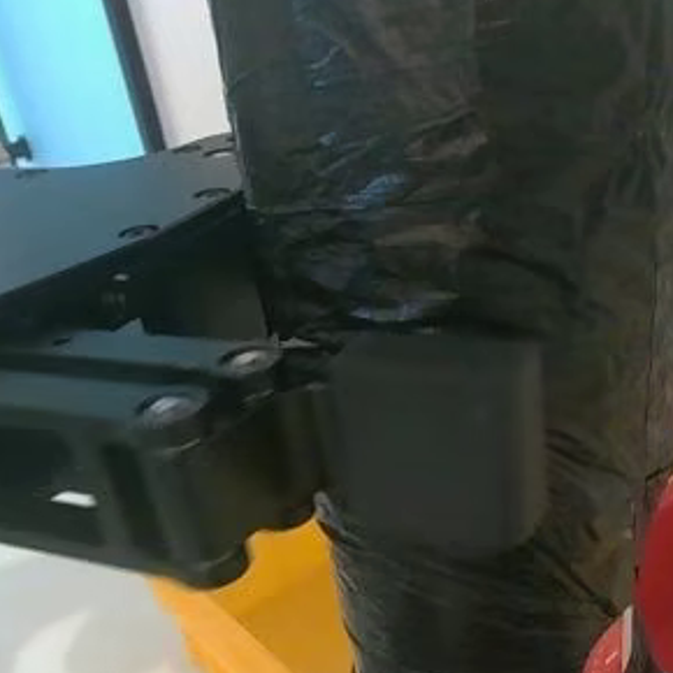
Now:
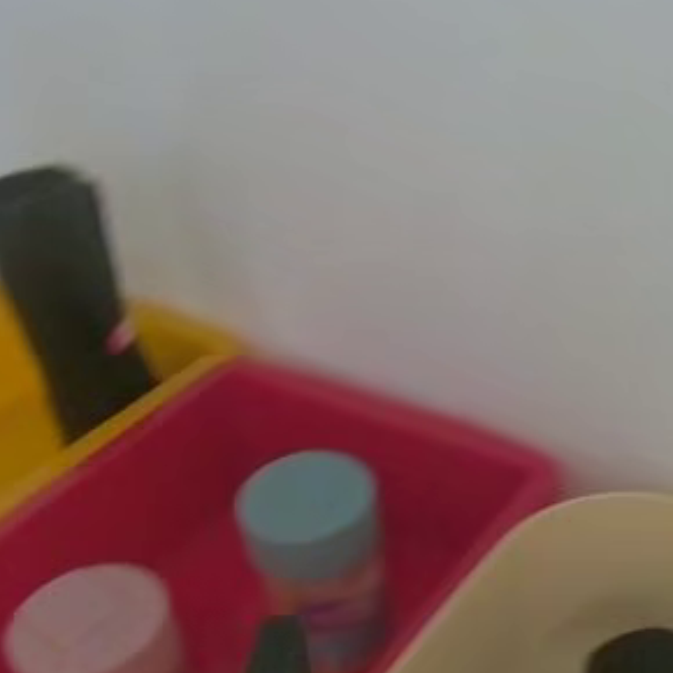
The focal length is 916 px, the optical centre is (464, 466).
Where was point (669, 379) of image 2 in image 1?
out of view
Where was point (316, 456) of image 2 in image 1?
out of view
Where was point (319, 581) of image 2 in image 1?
out of view
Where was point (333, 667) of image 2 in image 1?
out of view
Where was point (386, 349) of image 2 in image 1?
out of view
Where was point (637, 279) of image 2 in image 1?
out of view
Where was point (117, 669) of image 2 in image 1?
out of view
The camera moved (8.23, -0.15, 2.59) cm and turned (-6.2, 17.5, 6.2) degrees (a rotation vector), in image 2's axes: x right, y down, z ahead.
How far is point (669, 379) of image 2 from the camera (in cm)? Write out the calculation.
Same point in image 1: out of view, so can't triangulate
Depth ~ 33.1 cm
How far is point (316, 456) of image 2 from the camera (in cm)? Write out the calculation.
Same point in image 1: out of view, so can't triangulate
Depth ~ 34.0 cm
